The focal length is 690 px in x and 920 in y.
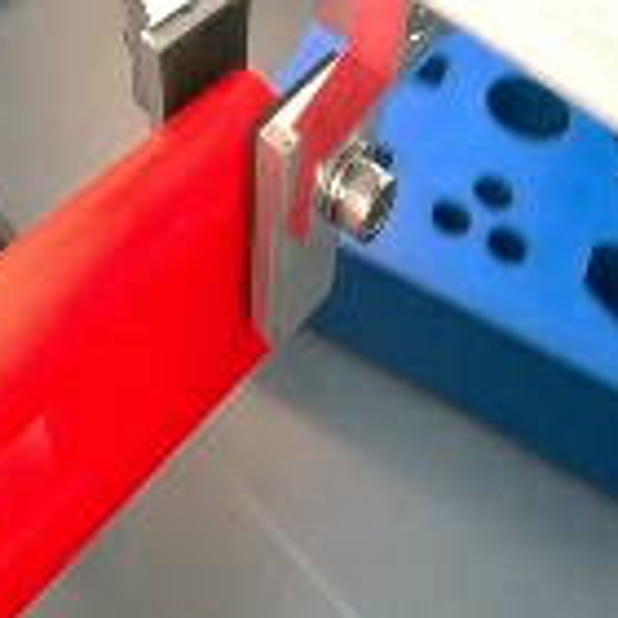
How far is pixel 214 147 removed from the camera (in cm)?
12.8

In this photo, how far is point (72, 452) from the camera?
0.120m

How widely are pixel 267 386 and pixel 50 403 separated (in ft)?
0.748

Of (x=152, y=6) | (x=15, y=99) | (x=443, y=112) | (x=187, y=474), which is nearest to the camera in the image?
(x=152, y=6)

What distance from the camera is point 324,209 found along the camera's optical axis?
123 millimetres

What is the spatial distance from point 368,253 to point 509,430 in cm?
9.1

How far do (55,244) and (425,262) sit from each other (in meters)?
0.228

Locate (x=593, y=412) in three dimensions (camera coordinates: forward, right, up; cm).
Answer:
(30.6, 11.8, -3.4)

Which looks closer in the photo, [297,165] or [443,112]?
[297,165]

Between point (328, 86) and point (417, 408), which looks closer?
point (328, 86)

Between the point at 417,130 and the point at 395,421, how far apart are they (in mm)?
113

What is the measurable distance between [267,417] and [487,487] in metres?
0.103

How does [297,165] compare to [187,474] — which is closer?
[297,165]

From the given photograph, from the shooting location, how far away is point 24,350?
0.342 ft

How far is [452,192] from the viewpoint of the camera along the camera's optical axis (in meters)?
0.346

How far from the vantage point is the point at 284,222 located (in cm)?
12.7

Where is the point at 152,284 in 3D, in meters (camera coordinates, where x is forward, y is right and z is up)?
(0.120, -0.028, 0.003)

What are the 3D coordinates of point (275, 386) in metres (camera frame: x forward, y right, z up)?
(0.338, -0.017, -0.029)

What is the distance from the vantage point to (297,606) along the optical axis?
0.282 metres

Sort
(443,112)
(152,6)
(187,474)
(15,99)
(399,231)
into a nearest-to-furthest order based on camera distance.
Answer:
(152,6) → (187,474) → (399,231) → (443,112) → (15,99)

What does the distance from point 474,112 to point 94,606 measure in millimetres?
264

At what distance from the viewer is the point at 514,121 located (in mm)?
414

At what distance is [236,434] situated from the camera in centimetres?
32.1
